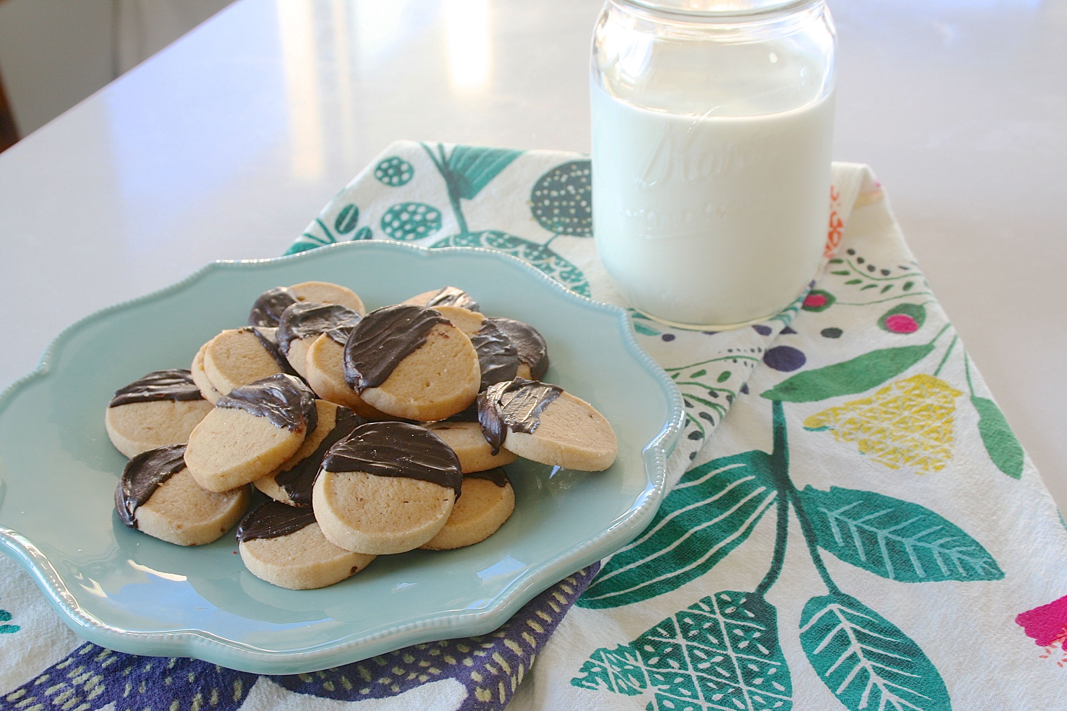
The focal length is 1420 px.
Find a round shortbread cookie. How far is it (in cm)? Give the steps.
Pixel: (386, 488)
Edges: (317, 519), (456, 456)
Size in the image = √((456 - 317)² + (519 - 456)²) = 153 px
Actual size ≈ 4.7 cm
Depth = focal length · actual size / size in the image = 1420 · 4.7 / 153 = 43.6 cm
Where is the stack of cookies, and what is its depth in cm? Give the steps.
Pixel: (348, 431)
Edges: (130, 460), (600, 413)
Size in the image = √((600 - 130)² + (460 - 413)²) = 472 px
Actual size ≈ 15.3 cm
Depth = focal length · actual size / size in the image = 1420 · 15.3 / 472 = 46.0 cm
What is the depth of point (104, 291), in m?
0.62
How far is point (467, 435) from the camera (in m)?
0.46
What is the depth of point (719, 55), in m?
0.52
